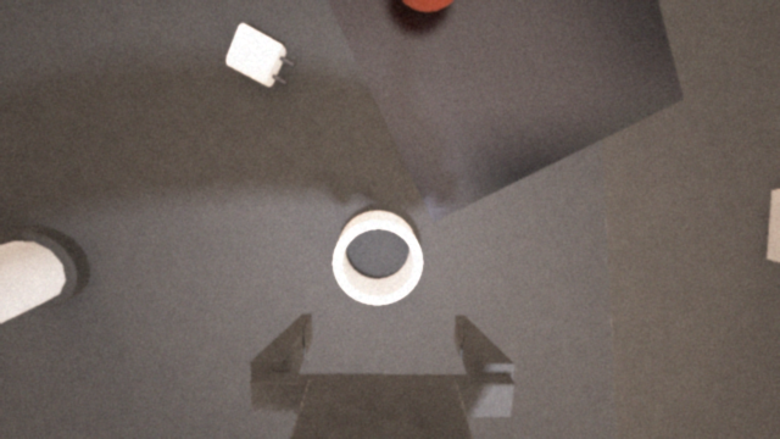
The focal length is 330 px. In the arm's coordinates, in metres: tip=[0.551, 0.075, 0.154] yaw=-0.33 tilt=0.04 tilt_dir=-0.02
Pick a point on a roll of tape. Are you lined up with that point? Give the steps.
Roll of tape: pixel (371, 285)
Where the gripper would land: (378, 229)
Offset right in the image ~ -0.009 m
Offset up in the image ~ -0.061 m
Image right, in the arm's axes = (cos(yaw), sin(yaw)) = (cos(-0.33), sin(-0.33)) = (0.946, -0.324)
Image up, in the arm's axes = (-sin(yaw), cos(yaw)) = (0.324, 0.946)
Move = offset right * image right + offset up * image up = -0.009 * (0.946, -0.324) + (-0.061) * (0.324, 0.946) = (-0.028, -0.055) m
Goal = tip + move = (0.551, 0.075) + (-0.028, -0.055) = (0.523, 0.020) m
Distance to move = sqrt((-0.028)**2 + (-0.055)**2) = 0.062 m
Lined up (within 0.02 m)? 0.062 >= 0.02, so no
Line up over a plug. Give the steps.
Plug: pixel (257, 55)
Where the gripper would land: (378, 229)
Offset right in the image ~ -0.117 m
Offset up in the image ~ 0.178 m
Image right, in the arm's axes = (cos(yaw), sin(yaw)) = (cos(-0.33), sin(-0.33)) = (0.946, -0.324)
Image up, in the arm's axes = (-sin(yaw), cos(yaw)) = (0.324, 0.946)
Move = offset right * image right + offset up * image up = -0.117 * (0.946, -0.324) + 0.178 * (0.324, 0.946) = (-0.053, 0.206) m
Goal = tip + move = (0.551, 0.075) + (-0.053, 0.206) = (0.498, 0.281) m
Distance to move = sqrt((-0.053)**2 + 0.206**2) = 0.213 m
Lined up before the move (within 0.02 m)? 0.213 >= 0.02, so no
